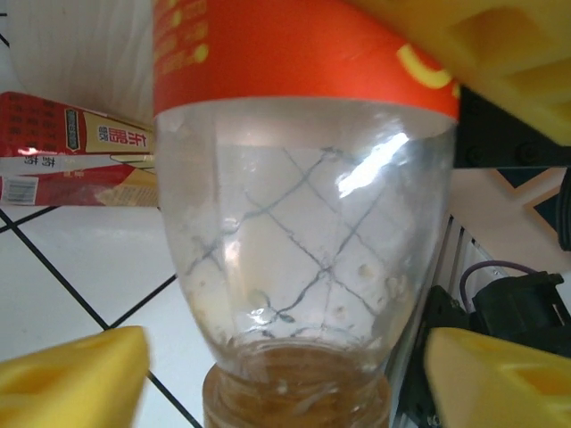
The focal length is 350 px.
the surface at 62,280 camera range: 24.5 cm.
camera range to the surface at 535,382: 7.0 cm.
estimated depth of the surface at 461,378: 7.9 cm.
